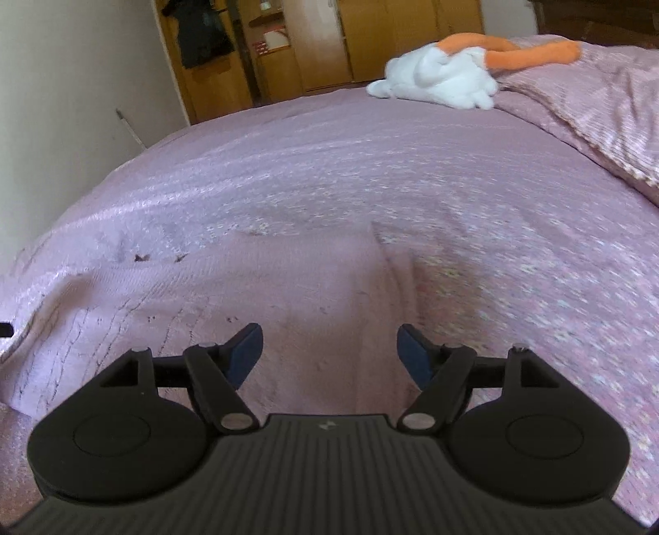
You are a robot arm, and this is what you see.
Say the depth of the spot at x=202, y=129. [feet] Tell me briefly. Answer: 3.6 ft.
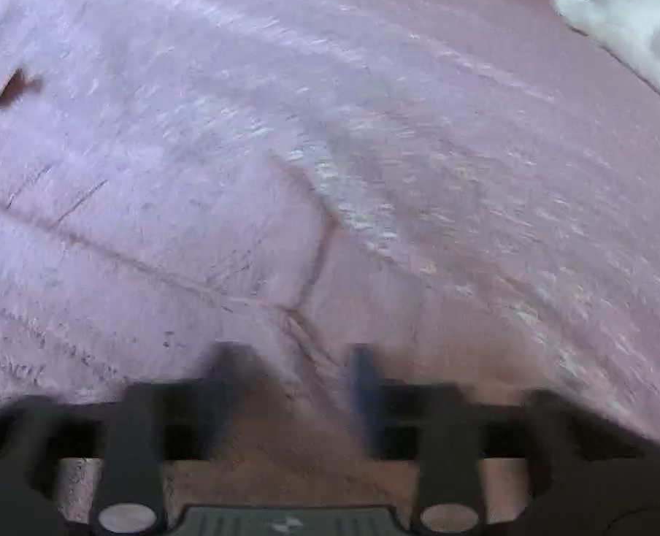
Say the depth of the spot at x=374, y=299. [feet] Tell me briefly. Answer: 0.7 ft.
